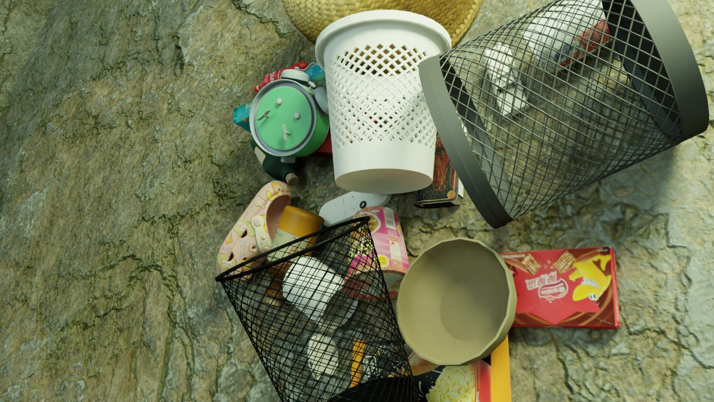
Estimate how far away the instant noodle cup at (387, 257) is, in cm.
71.6
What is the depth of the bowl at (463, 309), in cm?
61.4
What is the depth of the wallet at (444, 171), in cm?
74.2
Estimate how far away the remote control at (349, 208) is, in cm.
81.6
